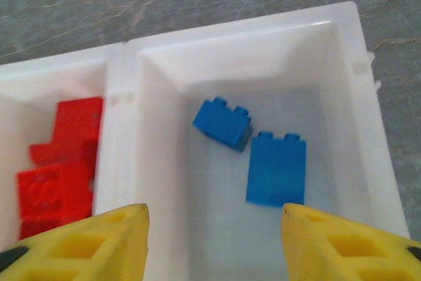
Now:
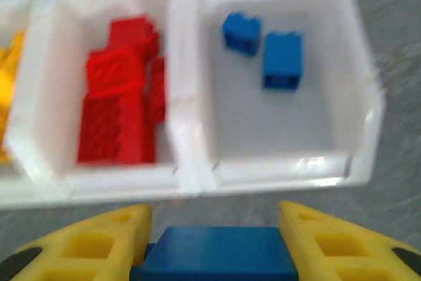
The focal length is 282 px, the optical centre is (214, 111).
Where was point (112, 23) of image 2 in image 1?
[59, 108]
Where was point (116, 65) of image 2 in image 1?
[50, 183]
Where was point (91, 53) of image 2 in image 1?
[32, 151]
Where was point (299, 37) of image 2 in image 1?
[303, 142]
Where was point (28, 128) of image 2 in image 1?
out of view
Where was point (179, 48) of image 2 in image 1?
[111, 195]
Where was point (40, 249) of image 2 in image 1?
on the gripper
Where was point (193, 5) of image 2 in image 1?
[136, 119]
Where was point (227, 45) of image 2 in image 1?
[207, 136]
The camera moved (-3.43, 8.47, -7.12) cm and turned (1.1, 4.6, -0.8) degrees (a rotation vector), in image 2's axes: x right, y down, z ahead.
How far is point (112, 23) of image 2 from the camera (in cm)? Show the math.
Same point in image 1: (59, 108)
Lens distortion: small
Corrected for the turn = (59, 108) rotated by (-1.1, -4.6, 0.8) degrees = (28, 111)
Disparity in y = 111 - 23 = 88 px
Pixels from centre = 111 - 111 = 0 px
Depth = (focal length * move down - pixels from centre * move ahead) / disparity = (282 * 8.47 - 0 * (-7.12)) / 88 = (2388.54 - 0) / 88 = 2388.54 / 88 = 27.1 cm
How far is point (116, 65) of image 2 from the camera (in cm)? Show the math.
Same point in image 1: (50, 183)
Lens distortion: small
Corrected for the turn = (50, 183) rotated by (-1.1, -4.6, 0.8) degrees = (16, 190)
Disparity in y = 190 - 65 = 125 px
Pixels from centre = 190 - 111 = 79 px
Depth = (focal length * move down - pixels from centre * move ahead) / disparity = (282 * 8.47 - 79 * (-7.12)) / 125 = (2388.54 - (-562.48)) / 125 = 2951.02 / 125 = 23.6 cm
